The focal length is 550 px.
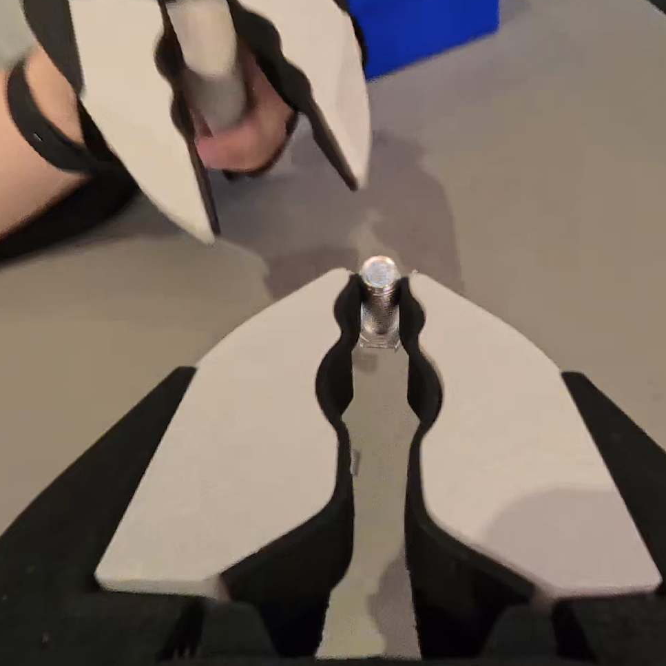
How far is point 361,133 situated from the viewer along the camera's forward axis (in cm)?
15.9

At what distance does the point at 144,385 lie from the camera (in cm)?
30.3

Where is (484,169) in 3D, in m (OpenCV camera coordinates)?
(0.091, -0.098, 0.317)

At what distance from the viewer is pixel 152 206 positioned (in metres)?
0.399

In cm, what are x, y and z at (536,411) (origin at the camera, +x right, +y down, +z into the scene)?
(3.2, 1.2, 8.4)

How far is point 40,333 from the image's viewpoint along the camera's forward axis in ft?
1.162

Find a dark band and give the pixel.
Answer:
(40,125)

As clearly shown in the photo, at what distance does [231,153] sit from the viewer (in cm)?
24.8

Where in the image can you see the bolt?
(381, 304)

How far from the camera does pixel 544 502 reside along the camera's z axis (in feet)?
0.231

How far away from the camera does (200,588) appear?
0.210ft

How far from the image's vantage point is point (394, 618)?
0.656 ft
